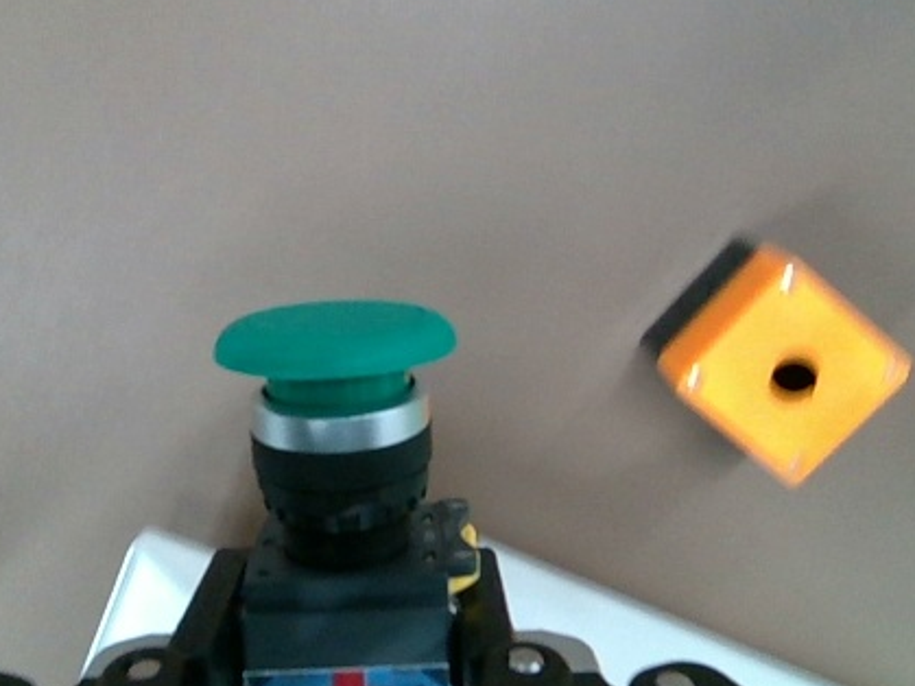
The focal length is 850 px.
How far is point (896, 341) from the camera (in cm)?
43.3
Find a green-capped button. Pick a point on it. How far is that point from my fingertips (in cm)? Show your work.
Where the fingertips would meet: pixel (353, 590), depth ~ 16.4 cm
Green-capped button: pixel (333, 357), depth ~ 13.3 cm
Ahead = object depth - fingertip depth = 13.3 - 16.4 = -3.1 cm
Right of the fingertips ~ -0.1 cm
Down from the fingertips ~ -4.8 cm
Distance = sqrt(ahead**2 + right**2 + down**2) = sqrt((-3.1)**2 + (-0.1)**2 + (-4.8)**2) = 5.7 cm
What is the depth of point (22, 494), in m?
0.455
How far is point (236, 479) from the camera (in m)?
0.453
